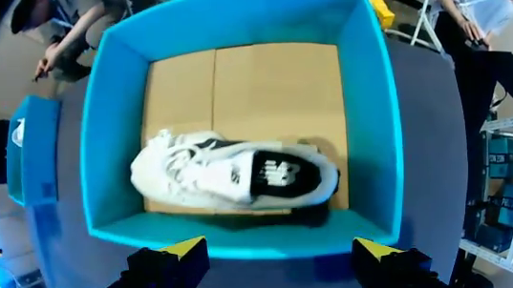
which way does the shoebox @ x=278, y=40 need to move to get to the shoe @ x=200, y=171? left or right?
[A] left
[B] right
A
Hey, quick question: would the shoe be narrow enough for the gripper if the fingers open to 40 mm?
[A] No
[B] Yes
A
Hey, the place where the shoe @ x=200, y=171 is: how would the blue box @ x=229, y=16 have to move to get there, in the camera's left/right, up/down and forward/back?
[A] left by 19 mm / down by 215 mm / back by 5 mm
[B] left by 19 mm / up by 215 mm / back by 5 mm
A
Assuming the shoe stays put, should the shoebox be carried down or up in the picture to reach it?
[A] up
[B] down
B
